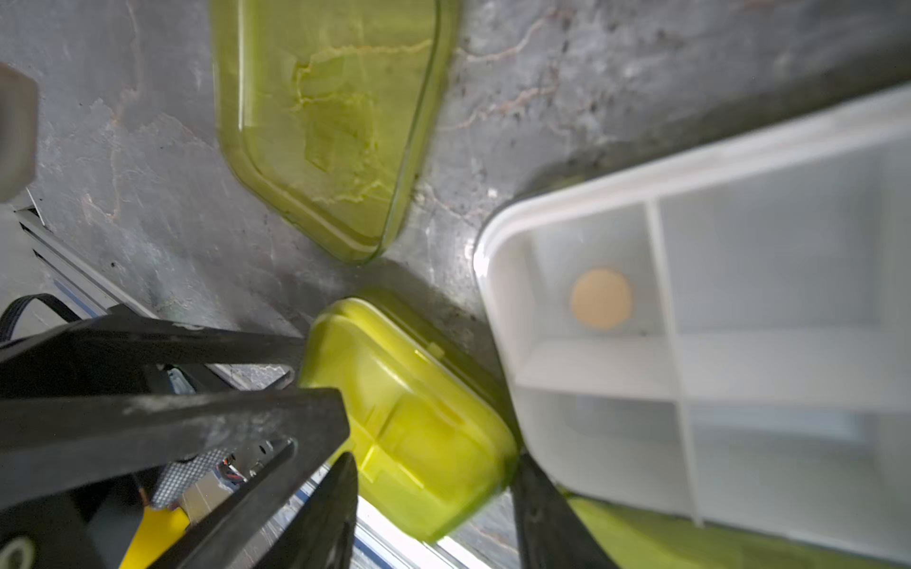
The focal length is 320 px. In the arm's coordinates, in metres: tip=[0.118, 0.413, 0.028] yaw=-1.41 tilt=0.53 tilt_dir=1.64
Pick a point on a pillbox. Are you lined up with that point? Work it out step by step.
Pillbox: at (409, 409)
Where the gripper would land: (440, 467)
Gap right in the image ≈ -0.009 m
Gap up in the image ≈ 0.018 m
Image right, in the arm's axes = (cos(yaw), sin(yaw)) = (cos(-1.41), sin(-1.41)) = (0.160, -0.987)
Image up, in the arm's axes = (-sin(yaw), cos(yaw)) = (0.987, 0.160)
Move = gap right × image right + gap up × image up = -0.009 × (0.160, -0.987) + 0.018 × (0.987, 0.160) = (0.016, 0.012) m
Goal = tip + move = (0.118, 0.413) + (0.016, 0.012) = (0.134, 0.425) m
Length of the move = √(0.016² + 0.012²) = 0.02000 m
Lined up (within 0.02 m)? 0.02000 ≥ 0.02, so no
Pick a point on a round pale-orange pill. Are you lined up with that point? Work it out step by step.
Round pale-orange pill: at (601, 298)
Where the gripper would land: (440, 467)
Gap right in the image ≈ 0.032 m
Gap up in the image ≈ 0.054 m
Image right, in the arm's axes = (cos(yaw), sin(yaw)) = (cos(-1.41), sin(-1.41)) = (0.160, -0.987)
Image up, in the arm's axes = (-sin(yaw), cos(yaw)) = (0.987, 0.160)
Move = gap right × image right + gap up × image up = 0.032 × (0.160, -0.987) + 0.054 × (0.987, 0.160) = (0.058, -0.023) m
Goal = tip + move = (0.118, 0.413) + (0.058, -0.023) = (0.176, 0.390) m
Length of the move = √(0.058² + (-0.023)²) = 0.062 m
Lined up (within 0.02 m)? 0.062 ≥ 0.02, so no
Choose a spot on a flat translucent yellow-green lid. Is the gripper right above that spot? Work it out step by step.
Flat translucent yellow-green lid: at (325, 123)
Where the gripper would land: (440, 467)
Gap right in the image ≈ -0.048 m
Gap up in the image ≈ 0.087 m
Image right, in the arm's axes = (cos(yaw), sin(yaw)) = (cos(-1.41), sin(-1.41)) = (0.160, -0.987)
Image up, in the arm's axes = (-sin(yaw), cos(yaw)) = (0.987, 0.160)
Move = gap right × image right + gap up × image up = -0.048 × (0.160, -0.987) + 0.087 × (0.987, 0.160) = (0.078, 0.061) m
Goal = tip + move = (0.118, 0.413) + (0.078, 0.061) = (0.196, 0.474) m
Length of the move = √(0.078² + 0.061²) = 0.099 m
Lined up (within 0.02 m)? 0.099 ≥ 0.02, so no
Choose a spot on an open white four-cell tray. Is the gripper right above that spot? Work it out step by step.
Open white four-cell tray: at (691, 345)
Where the gripper would land: (440, 467)
Gap right in the image ≈ 0.050 m
Gap up in the image ≈ 0.048 m
Image right, in the arm's axes = (cos(yaw), sin(yaw)) = (cos(-1.41), sin(-1.41)) = (0.160, -0.987)
Image up, in the arm's axes = (-sin(yaw), cos(yaw)) = (0.987, 0.160)
Move = gap right × image right + gap up × image up = 0.050 × (0.160, -0.987) + 0.048 × (0.987, 0.160) = (0.055, -0.042) m
Goal = tip + move = (0.118, 0.413) + (0.055, -0.042) = (0.173, 0.371) m
Length of the move = √(0.055² + (-0.042)²) = 0.069 m
Lined up (within 0.02 m)? 0.069 ≥ 0.02, so no
